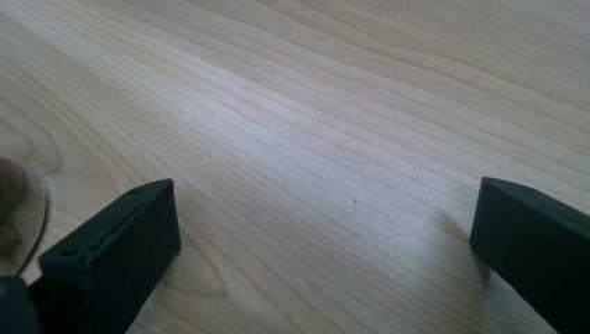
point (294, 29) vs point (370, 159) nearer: Point (370, 159).
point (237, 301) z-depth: 88 mm.
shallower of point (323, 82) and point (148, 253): Point (148, 253).
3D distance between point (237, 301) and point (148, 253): 33 mm.
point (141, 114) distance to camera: 119 mm.
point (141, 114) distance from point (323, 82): 74 mm.
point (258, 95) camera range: 123 mm.
